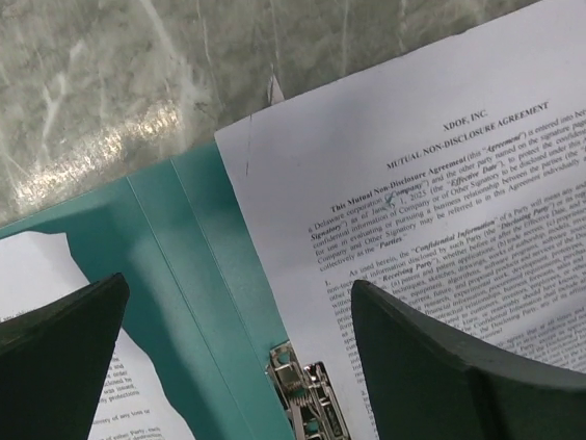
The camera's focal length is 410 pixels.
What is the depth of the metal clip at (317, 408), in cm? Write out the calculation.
Real span: about 2.8 cm
Endpoints: (289, 418), (337, 401)
Apparent span = sqrt((337 - 289)^2 + (418 - 401)^2) = 51 px
Distance from the camera = focal length * real span / apparent span = 410 * 2.8 / 51 = 22.5 cm
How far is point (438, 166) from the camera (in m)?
0.185
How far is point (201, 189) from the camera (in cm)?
18.0
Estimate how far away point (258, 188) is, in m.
0.182
